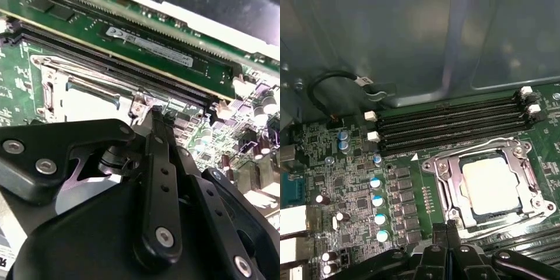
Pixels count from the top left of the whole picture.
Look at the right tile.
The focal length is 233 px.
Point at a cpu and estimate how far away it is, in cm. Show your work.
Pixel: (490, 185)
Edge pixels: (462, 190), (517, 180)
Size in pixels = sqrt((517 - 462)^2 + (190 - 180)^2) = 56 px
Physical size: about 4.7 cm
Distance = focal length * physical size / size in pixels = 233 * 4.7 / 56 = 19.6 cm
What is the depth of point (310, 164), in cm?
19.7
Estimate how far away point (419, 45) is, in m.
0.164
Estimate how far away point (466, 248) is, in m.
0.110
